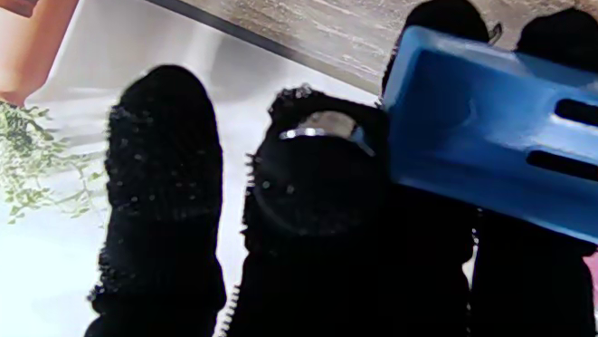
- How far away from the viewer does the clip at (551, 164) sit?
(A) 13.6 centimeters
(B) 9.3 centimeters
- (B)
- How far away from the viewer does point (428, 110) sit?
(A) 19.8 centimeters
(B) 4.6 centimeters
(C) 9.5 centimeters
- (C)
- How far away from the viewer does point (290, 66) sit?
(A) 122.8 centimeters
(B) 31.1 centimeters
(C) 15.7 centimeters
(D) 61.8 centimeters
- (D)
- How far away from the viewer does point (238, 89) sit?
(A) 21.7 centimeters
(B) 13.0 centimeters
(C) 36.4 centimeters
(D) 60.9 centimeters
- (D)
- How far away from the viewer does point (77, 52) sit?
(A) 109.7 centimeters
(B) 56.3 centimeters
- (B)
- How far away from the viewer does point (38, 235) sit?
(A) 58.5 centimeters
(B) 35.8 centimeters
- (A)
